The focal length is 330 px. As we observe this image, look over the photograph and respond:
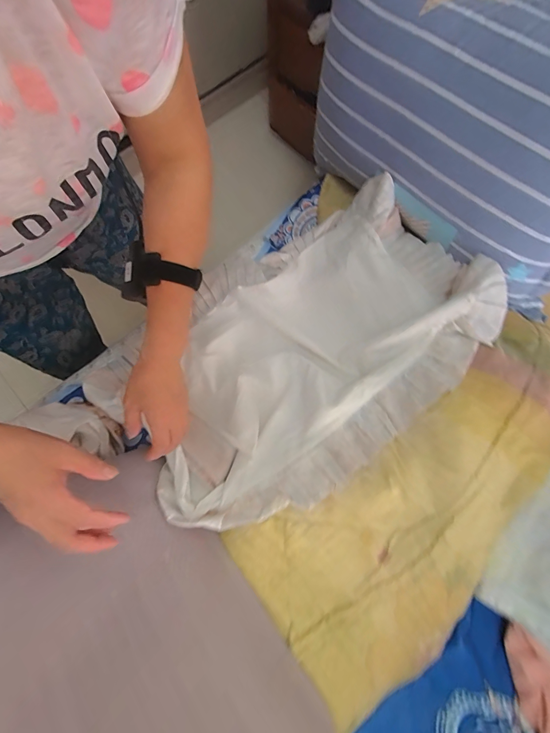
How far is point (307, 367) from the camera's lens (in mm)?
672

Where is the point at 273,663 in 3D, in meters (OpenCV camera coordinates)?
(-0.002, 0.440, 0.491)

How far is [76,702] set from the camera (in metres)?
0.338

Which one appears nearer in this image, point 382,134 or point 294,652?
point 294,652

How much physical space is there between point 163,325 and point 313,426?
1.169 feet

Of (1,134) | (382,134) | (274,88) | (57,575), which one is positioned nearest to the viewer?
(1,134)

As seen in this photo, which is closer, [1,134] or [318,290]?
[1,134]

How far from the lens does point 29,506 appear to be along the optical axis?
0.954 ft

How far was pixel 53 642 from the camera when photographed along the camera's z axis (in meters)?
0.352

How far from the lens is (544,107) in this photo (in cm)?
45.4

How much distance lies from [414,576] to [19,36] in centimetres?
74.0

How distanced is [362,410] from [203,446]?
303 millimetres

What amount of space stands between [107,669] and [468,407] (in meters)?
0.612

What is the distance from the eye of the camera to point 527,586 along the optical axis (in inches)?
21.07

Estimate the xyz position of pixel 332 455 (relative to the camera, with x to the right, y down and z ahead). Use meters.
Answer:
(0.102, 0.158, 0.587)

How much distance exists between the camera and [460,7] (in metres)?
0.496

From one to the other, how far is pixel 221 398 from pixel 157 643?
371 mm

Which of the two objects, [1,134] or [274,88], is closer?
[1,134]

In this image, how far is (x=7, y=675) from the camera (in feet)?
1.017

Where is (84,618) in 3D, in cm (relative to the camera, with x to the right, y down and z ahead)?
(-22.2, 29.4, 38.5)

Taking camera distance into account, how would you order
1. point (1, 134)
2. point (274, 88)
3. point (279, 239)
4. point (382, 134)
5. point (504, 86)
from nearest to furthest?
point (1, 134)
point (504, 86)
point (382, 134)
point (279, 239)
point (274, 88)

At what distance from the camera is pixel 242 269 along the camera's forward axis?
2.407 ft

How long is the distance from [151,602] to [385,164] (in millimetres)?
830
